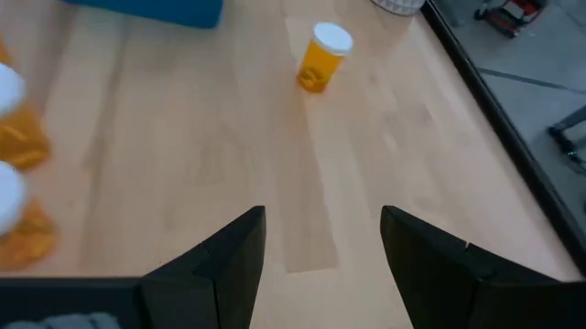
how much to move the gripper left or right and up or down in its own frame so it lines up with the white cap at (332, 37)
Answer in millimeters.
29 millimetres right, 74 millimetres up.

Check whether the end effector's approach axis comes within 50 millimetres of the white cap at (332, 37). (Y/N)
N.

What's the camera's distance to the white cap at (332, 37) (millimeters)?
307 millimetres.

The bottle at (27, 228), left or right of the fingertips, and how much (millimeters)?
175 millimetres left.

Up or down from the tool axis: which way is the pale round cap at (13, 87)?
Up.

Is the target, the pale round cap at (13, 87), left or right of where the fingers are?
Left.

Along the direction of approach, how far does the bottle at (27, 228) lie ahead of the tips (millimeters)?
61 millimetres.

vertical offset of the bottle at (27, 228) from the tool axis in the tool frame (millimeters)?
44 millimetres down.

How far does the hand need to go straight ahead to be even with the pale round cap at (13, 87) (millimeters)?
83 millimetres.

